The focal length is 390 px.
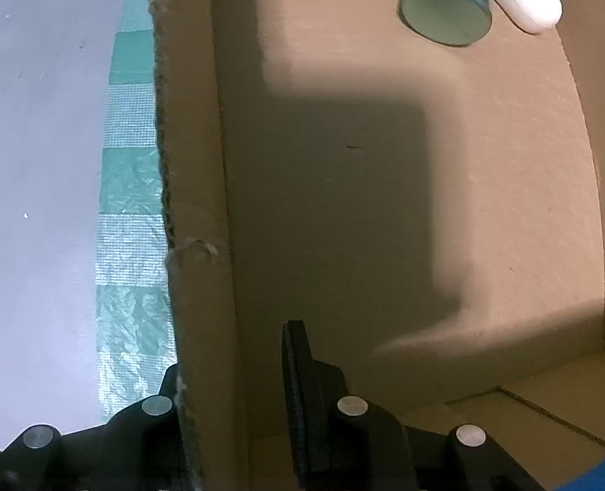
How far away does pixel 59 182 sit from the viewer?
14.3 cm

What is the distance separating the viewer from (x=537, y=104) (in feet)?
0.589

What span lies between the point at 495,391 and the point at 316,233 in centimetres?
12.0

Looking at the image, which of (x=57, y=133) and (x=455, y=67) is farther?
(x=455, y=67)

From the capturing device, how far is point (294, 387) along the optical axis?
90 mm

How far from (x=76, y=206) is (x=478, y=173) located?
0.182m

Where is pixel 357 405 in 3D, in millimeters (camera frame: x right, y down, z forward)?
(13, 36, 82)

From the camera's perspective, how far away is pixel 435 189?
168 millimetres

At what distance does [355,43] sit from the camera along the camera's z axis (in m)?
0.165

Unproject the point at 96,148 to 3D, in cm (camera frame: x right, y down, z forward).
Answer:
(-8.7, -4.1, 14.6)

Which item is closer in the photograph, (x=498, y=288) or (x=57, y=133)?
(x=57, y=133)

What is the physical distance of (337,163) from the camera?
162mm

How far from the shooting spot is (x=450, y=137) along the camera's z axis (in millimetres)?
170

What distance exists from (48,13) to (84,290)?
0.143 m

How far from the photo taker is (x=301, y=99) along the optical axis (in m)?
0.160

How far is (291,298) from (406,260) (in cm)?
5.2

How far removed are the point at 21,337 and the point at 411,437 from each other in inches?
6.34

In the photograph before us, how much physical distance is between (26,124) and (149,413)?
147 mm

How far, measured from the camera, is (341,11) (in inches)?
6.46

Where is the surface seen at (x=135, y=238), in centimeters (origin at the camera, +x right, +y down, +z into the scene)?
(-6.7, -0.2, 14.8)
